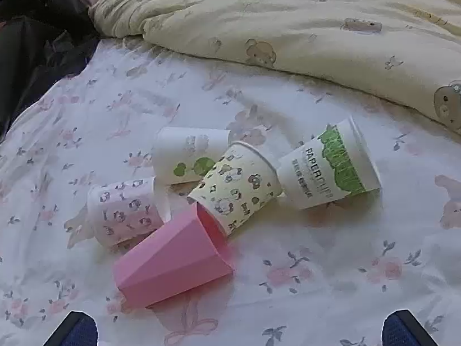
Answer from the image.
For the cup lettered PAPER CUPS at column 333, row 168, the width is 57 millimetres.
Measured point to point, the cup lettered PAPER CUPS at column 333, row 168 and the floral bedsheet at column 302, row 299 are 112 millimetres apart.
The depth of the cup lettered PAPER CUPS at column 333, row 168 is 278 millimetres.
